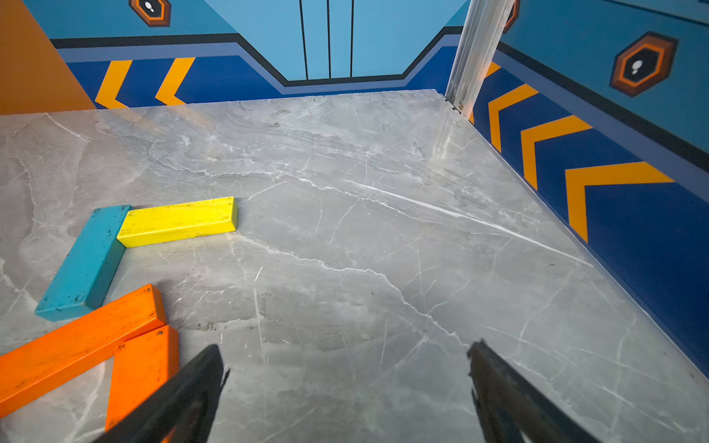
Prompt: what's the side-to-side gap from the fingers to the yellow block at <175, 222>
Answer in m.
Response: Left 0.148 meters

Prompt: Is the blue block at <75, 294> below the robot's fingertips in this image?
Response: No

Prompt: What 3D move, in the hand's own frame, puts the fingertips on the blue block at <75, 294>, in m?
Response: Left 0.191 meters, down 0.035 meters and forward 0.068 meters

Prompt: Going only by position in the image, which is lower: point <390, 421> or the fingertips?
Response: Point <390, 421>

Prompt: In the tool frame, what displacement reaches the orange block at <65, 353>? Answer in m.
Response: Left 0.171 meters, down 0.048 meters and forward 0.035 meters

